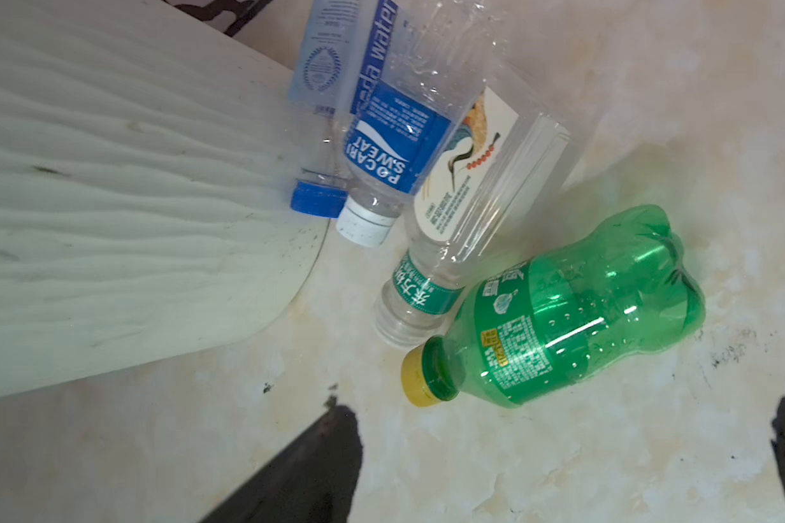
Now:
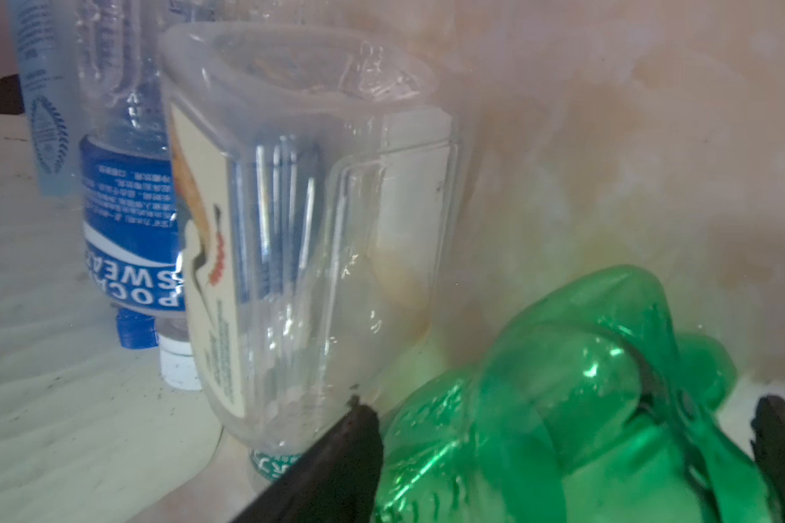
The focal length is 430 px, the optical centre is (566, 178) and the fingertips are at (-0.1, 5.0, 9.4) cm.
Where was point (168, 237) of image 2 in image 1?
[412, 145]
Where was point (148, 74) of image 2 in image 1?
[443, 65]
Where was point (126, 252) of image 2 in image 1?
[387, 146]
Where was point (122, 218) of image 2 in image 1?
[394, 128]
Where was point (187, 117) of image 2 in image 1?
[495, 93]
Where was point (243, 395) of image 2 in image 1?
[456, 229]
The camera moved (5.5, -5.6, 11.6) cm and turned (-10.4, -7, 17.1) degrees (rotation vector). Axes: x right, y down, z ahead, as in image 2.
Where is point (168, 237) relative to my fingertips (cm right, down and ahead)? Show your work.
In image 1: (412, 145)
Lens distortion: small
Without the rotation = (412, 145) rotated by (10.4, 7, -17.1) degrees = (452, 107)
Disparity in x = 452 - 168 = 284 px
Pixels from centre = 452 - 566 = -114 px
Depth = (focal length · move right - pixels from centre · move ahead) / disparity = (430 · 5.5 - (-114) · 11.6) / 284 = (2365 - (-1322.4)) / 284 = 3687.4 / 284 = 13.0 cm
Right of the camera = (x - centre x) · depth / focal length = (168 - 566) · 13.0 / 430 = -12.0 cm
Down from the camera = (y - centre y) · depth / focal length = (237 - 178) · 13.0 / 430 = 1.8 cm
From the fingertips = (right, down, depth) - fingertips = (-12.0, 1.8, 13.0) - (-0.1, 5.0, 9.4) = (-11.9, -3.2, 3.6) cm
Between the fingers? no
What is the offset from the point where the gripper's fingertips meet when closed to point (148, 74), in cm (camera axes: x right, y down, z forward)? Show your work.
In image 1: (443, 65)
Lens distortion: small
Without the rotation = (443, 65) rotated by (10.4, 7, -17.1) degrees = (452, 19)
Disparity in x = 452 - 148 = 304 px
Pixels from centre = 452 - 566 = -114 px
Depth = (focal length · move right - pixels from centre · move ahead) / disparity = (430 · 5.5 - (-114) · 11.6) / 304 = (2365 - (-1322.4)) / 304 = 3687.4 / 304 = 12.1 cm
Right of the camera ≈ -11.8 cm
Down from the camera ≈ -2.7 cm
From the fingertips = (right, down, depth) - fingertips = (-11.8, -2.7, 12.1) - (-0.1, 5.0, 9.4) = (-11.7, -7.7, 2.7) cm
Between the fingers? no
